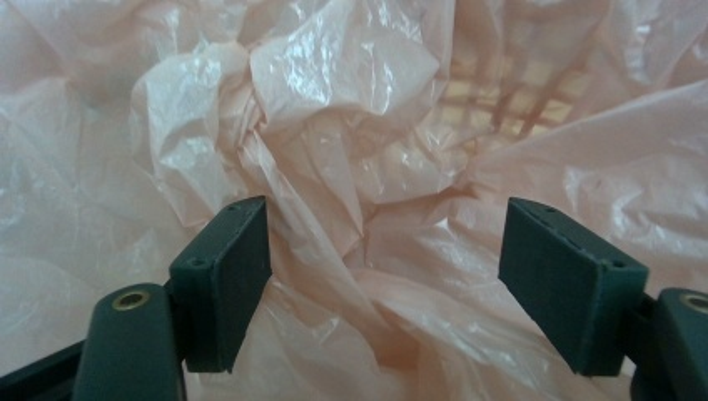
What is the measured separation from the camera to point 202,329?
2.78 inches

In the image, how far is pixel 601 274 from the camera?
0.068 m

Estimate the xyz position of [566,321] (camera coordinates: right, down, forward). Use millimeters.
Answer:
(46, 26, 77)

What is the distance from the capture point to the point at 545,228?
8.4cm

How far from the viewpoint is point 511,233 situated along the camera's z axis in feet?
0.319

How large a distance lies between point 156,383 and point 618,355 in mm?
83

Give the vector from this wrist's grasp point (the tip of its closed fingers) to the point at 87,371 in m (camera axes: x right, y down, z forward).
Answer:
(-0.045, 0.017, -0.063)

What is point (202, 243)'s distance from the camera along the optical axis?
0.077 meters

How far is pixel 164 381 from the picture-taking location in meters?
0.047

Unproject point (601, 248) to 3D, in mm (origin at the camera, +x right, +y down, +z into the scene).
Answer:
(51, 10, 74)

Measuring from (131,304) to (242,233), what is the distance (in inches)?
1.05

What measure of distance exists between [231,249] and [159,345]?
0.025 meters

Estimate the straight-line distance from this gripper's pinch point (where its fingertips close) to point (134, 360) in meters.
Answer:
0.075

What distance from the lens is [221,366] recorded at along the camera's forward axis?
72 millimetres

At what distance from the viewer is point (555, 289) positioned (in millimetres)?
81

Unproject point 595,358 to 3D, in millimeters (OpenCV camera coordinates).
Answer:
(49, 32, 72)

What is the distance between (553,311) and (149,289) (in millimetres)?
84

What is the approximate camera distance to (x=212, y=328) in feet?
0.232
